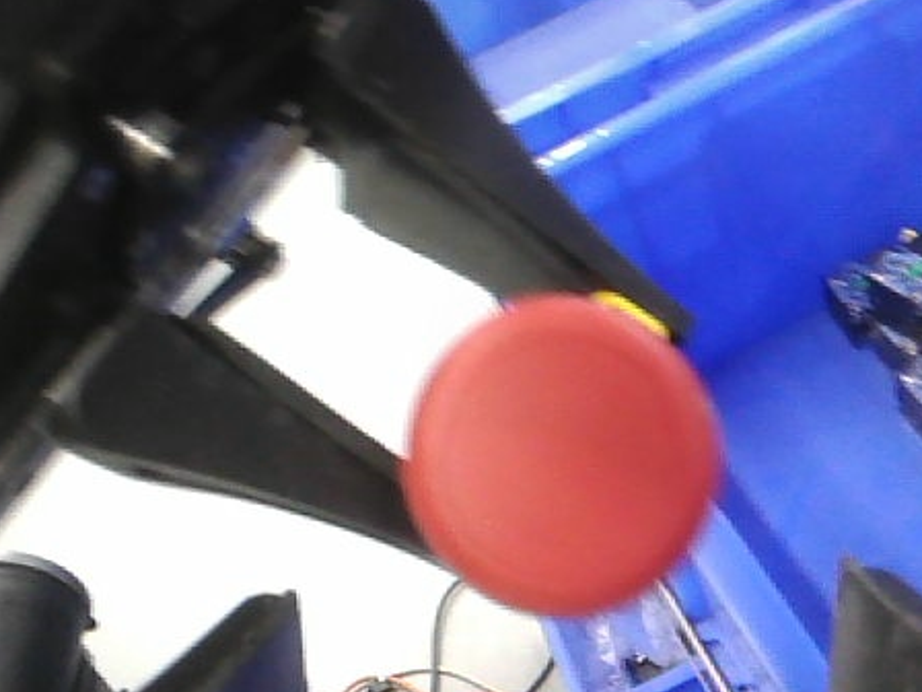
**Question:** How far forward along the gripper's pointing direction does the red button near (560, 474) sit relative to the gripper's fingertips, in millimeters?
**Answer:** Roughly 10 millimeters.

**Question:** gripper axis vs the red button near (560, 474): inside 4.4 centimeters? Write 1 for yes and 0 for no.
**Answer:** 1

